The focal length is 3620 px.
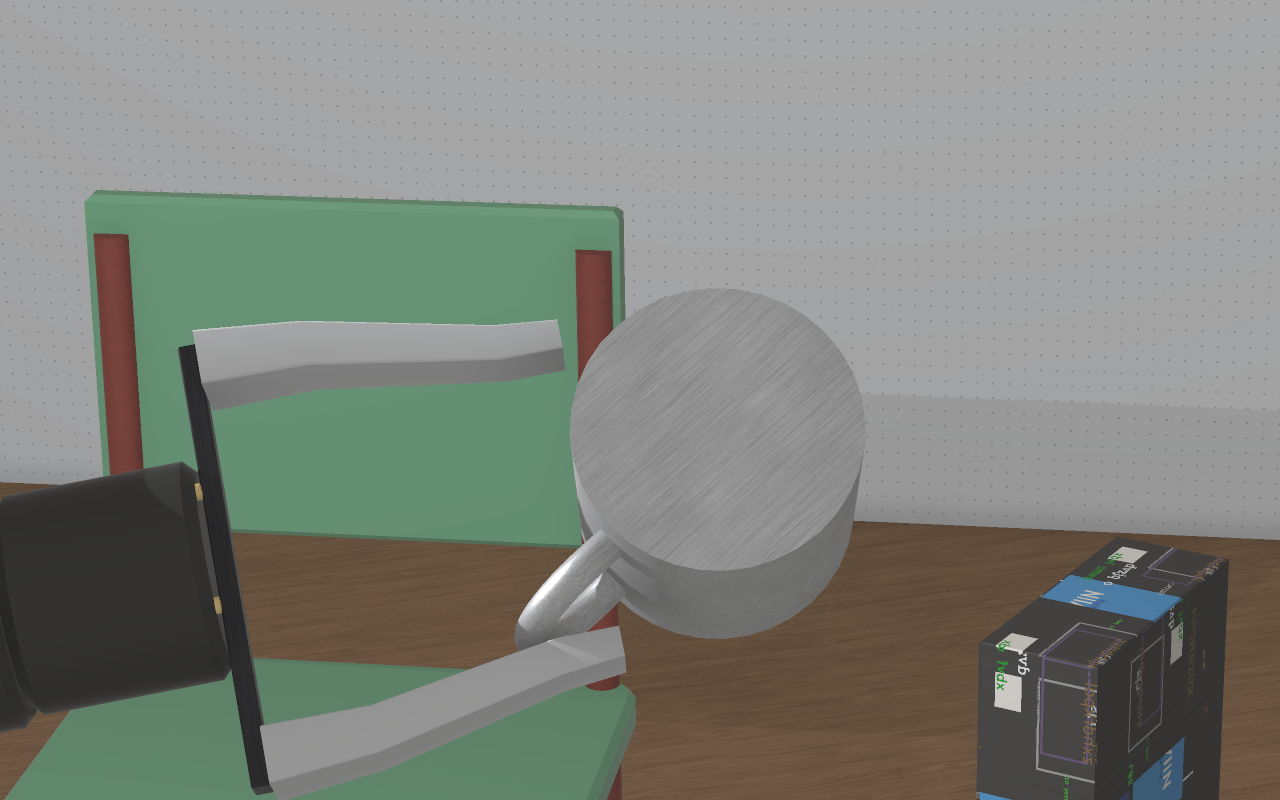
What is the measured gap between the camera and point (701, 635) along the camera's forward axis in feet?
3.543

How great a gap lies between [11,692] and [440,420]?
179.7 cm

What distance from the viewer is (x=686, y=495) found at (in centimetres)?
101.4

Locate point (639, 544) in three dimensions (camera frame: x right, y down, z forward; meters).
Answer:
(0.000, 0.040, 1.010)

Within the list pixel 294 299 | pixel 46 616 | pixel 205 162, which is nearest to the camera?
pixel 46 616

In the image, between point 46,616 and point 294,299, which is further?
point 294,299

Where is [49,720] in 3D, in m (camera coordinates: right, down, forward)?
(-0.640, 0.347, 3.928)

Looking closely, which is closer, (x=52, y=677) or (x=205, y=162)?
(x=52, y=677)

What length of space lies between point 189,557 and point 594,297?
1.739 meters

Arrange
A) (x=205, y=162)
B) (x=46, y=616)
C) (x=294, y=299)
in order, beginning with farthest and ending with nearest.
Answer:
(x=205, y=162) > (x=294, y=299) > (x=46, y=616)

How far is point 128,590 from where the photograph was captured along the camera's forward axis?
1.017 meters

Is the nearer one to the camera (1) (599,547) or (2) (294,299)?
(1) (599,547)

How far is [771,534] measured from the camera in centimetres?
101.0

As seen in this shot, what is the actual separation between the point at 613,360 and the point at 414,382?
77 millimetres

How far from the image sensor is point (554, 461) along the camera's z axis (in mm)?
2815

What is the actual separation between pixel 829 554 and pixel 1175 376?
10.892 feet

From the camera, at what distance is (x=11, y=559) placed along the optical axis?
3.344ft

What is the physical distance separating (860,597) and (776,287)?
40.3 centimetres

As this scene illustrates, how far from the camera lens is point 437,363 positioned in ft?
3.473

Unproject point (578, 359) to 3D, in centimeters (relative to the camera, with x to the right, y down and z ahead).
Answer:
(-4.7, -3.1, 277.8)

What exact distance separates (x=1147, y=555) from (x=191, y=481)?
0.967 metres

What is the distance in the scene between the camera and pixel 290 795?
1039 mm

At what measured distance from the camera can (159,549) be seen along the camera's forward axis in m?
1.019
